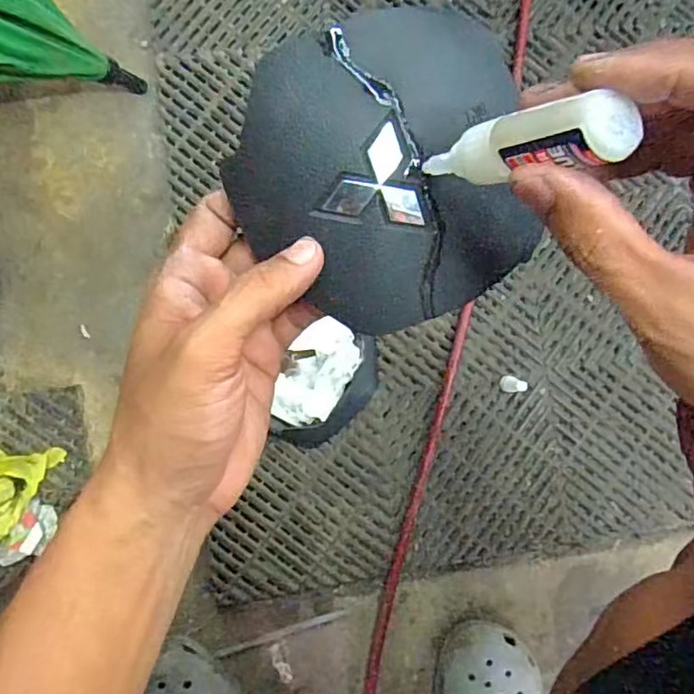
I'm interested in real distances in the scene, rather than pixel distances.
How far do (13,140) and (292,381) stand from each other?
41.4 cm

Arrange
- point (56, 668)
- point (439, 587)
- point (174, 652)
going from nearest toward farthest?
point (56, 668) → point (174, 652) → point (439, 587)

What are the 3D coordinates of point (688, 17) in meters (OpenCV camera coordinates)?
(0.423, -0.409, 0.700)

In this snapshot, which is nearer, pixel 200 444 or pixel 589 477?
pixel 200 444

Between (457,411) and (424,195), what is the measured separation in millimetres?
454

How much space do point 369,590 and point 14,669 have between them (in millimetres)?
497

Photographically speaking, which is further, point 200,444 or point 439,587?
point 439,587

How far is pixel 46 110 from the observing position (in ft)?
2.096

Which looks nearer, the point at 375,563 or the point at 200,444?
the point at 200,444

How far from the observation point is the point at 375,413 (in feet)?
2.152

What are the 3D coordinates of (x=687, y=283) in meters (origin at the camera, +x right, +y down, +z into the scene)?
(0.102, -0.019, 0.171)

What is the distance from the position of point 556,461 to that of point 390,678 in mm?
308

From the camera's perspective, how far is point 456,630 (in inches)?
25.30

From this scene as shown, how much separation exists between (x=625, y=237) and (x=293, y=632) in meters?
0.611

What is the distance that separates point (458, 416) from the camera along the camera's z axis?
2.182 feet

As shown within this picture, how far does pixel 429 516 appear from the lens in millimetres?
660

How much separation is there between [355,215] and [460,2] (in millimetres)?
581

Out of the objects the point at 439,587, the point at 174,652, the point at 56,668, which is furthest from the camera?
the point at 439,587

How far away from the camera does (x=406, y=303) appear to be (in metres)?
0.260

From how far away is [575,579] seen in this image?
0.691 metres

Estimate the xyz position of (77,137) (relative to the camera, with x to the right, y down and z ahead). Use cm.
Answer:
(-30.4, -23.7, 64.7)

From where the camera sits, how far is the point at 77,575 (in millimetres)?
223

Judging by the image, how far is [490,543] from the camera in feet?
2.197
